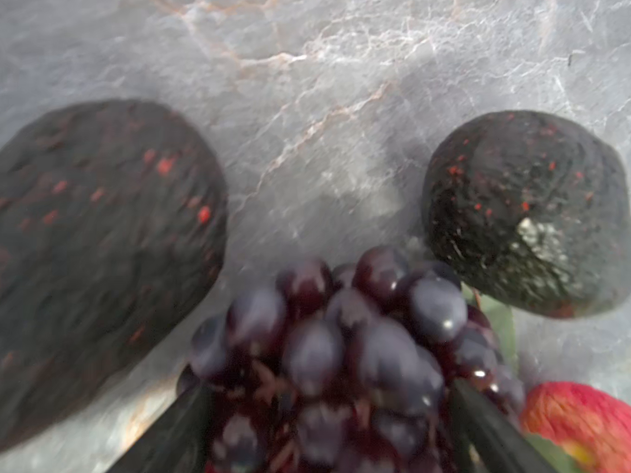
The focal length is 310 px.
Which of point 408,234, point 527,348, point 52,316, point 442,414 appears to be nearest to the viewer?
point 52,316

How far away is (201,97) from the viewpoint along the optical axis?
107mm

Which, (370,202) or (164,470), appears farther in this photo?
(370,202)

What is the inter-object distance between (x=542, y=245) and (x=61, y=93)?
0.151 metres

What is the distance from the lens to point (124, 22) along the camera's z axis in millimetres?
99

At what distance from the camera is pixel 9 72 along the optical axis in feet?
0.306

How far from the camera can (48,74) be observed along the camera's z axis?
9.6cm

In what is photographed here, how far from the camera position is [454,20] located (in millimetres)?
127

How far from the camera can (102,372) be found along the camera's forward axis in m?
0.070

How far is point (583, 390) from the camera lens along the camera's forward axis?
139mm

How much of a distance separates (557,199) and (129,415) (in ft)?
0.498

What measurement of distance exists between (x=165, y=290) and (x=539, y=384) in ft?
0.617

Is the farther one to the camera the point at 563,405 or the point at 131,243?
the point at 563,405

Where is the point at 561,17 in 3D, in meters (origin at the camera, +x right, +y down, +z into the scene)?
(0.117, -0.097, 0.141)

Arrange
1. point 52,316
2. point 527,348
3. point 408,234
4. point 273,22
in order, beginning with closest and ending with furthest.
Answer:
point 52,316 → point 273,22 → point 408,234 → point 527,348

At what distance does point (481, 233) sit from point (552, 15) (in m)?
0.122

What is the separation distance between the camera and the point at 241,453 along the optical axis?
0.254 ft

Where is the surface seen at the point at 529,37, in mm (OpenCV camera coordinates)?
(99, -86, 138)

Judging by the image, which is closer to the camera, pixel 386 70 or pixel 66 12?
pixel 66 12

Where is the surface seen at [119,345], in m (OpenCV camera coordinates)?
(-0.041, 0.021, 0.067)

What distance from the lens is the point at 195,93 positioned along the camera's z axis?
0.349ft

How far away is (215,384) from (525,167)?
3.98 inches
